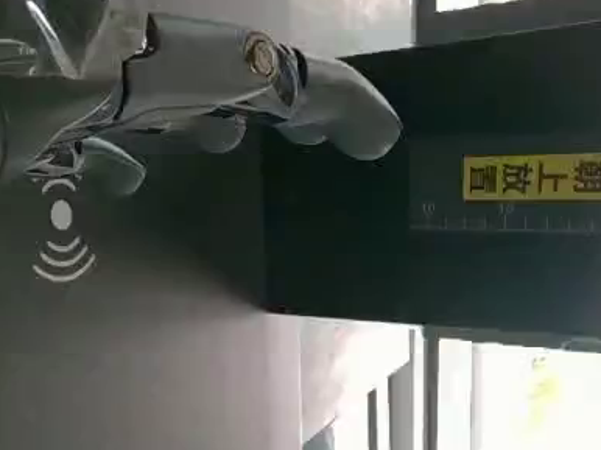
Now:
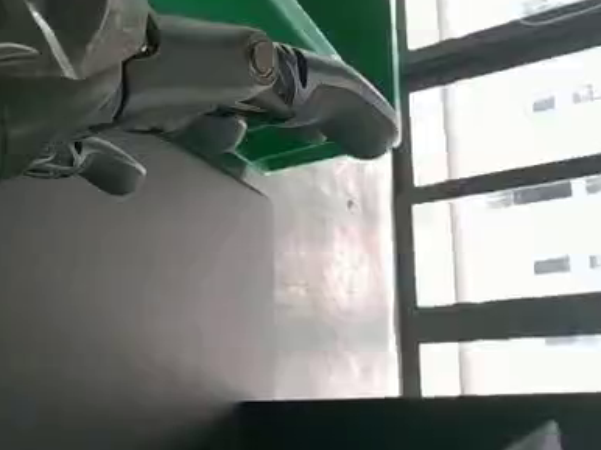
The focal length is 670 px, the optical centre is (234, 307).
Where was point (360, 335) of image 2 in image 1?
[379, 20]
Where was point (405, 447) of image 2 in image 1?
[431, 100]
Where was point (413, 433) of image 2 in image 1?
[439, 84]
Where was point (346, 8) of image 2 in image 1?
out of view
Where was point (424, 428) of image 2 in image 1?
[451, 78]
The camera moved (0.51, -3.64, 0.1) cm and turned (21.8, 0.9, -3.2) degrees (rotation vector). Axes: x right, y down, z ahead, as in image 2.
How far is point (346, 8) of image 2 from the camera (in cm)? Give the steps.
Match in image 1: out of view, so can't triangulate
Depth by eye ≈ 42.2 cm
